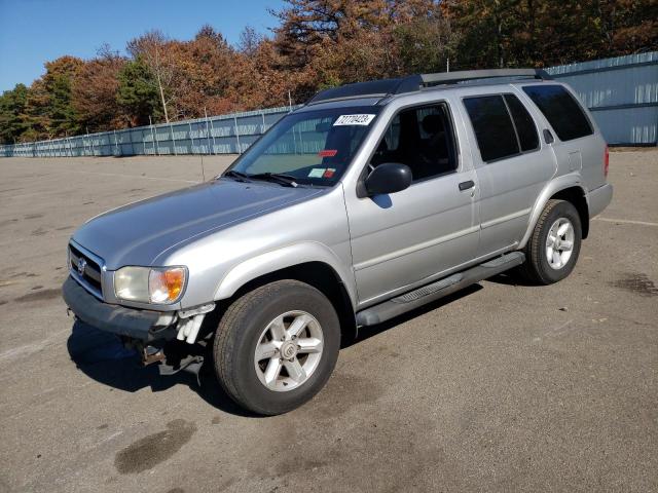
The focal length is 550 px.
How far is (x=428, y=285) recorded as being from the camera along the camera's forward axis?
411 cm

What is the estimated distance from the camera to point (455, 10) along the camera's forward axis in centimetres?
2705

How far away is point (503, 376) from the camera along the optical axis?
3555 mm

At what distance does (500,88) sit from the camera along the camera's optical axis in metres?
4.66

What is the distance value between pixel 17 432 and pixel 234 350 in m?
1.56

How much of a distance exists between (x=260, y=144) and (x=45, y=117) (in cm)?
8405

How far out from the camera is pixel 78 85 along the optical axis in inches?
2201

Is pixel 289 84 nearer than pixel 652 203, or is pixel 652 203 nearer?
pixel 652 203

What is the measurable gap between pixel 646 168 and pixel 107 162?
31.5m

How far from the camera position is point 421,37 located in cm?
2764

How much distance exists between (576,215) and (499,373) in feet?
7.29

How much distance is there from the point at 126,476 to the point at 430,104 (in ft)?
10.4

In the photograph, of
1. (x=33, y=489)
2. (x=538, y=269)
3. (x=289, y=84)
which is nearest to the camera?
(x=33, y=489)

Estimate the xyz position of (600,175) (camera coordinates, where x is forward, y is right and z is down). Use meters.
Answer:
(5.42, 2.67, -0.70)

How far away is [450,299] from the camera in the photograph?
5.02m

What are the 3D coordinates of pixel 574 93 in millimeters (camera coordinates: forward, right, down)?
(5395, 2400, -1494)

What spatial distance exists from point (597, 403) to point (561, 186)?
2.29 meters

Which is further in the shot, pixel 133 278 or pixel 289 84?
pixel 289 84

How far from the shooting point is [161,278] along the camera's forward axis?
2.94 metres

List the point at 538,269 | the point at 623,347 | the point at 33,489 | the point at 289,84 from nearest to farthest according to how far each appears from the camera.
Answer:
1. the point at 33,489
2. the point at 623,347
3. the point at 538,269
4. the point at 289,84

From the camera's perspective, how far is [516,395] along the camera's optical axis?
331cm

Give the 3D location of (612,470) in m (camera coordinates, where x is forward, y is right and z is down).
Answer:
(2.61, 1.34, 1.06)
